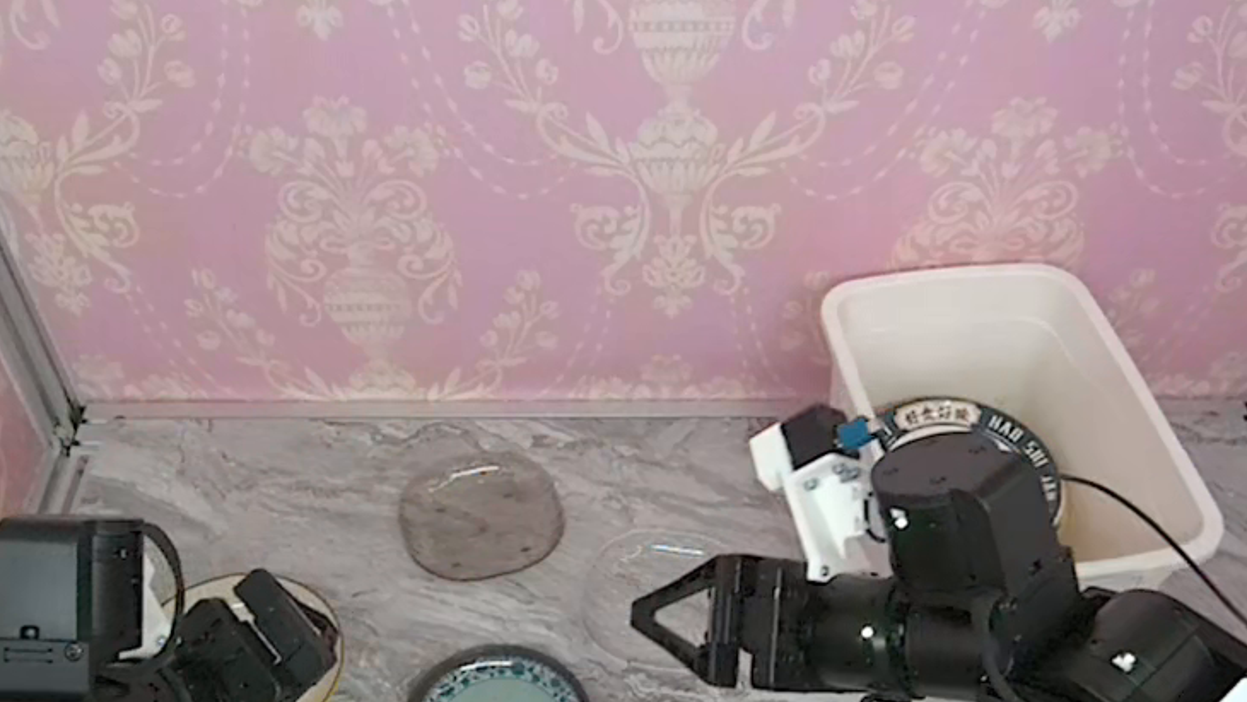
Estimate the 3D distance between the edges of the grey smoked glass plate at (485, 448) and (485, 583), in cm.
13.2
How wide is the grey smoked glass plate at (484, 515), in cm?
15.4
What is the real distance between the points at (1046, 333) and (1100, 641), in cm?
66.3
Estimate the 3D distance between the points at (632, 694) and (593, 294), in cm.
37.8
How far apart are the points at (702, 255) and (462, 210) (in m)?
0.217
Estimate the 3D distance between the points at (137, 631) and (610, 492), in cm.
65.7
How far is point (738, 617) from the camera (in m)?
0.625
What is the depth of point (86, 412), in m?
1.274
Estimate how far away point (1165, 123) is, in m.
1.036
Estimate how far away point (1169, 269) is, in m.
1.153
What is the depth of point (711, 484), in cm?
118.7
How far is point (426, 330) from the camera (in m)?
1.200
